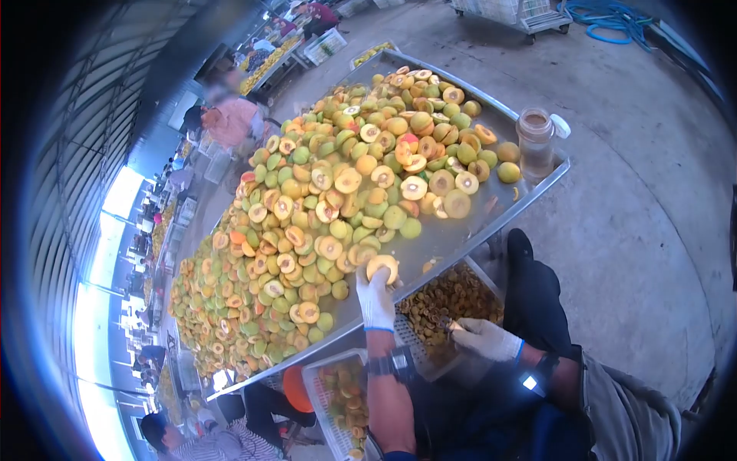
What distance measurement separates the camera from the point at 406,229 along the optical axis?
2.072 feet

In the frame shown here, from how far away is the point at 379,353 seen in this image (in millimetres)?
405

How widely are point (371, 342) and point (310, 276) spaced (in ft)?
1.164

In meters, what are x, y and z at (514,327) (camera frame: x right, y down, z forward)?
(0.242, 0.175, 0.391)

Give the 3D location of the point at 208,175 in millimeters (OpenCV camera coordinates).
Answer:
(-3202, -1098, 3136)

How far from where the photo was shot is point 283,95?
2.760 metres

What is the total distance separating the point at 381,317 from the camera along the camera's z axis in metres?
0.438

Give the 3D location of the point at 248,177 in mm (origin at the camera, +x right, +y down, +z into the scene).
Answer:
(-459, -194, 652)

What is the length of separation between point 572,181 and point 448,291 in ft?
2.491

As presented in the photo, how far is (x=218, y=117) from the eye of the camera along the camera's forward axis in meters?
1.148

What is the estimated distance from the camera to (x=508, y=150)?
1.757 ft

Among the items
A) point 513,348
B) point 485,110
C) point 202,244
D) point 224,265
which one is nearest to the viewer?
point 513,348

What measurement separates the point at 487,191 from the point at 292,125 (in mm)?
711

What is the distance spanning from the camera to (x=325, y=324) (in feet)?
2.201

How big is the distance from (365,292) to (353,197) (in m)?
0.284

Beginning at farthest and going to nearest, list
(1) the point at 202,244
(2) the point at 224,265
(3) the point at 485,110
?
(1) the point at 202,244
(2) the point at 224,265
(3) the point at 485,110

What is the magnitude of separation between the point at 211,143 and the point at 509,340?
4.450m

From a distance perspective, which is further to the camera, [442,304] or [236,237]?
[442,304]

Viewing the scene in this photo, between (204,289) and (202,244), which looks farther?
(202,244)

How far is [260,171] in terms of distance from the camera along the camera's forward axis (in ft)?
2.171

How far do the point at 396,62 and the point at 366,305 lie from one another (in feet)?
3.763

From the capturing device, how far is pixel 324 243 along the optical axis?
2.171 ft
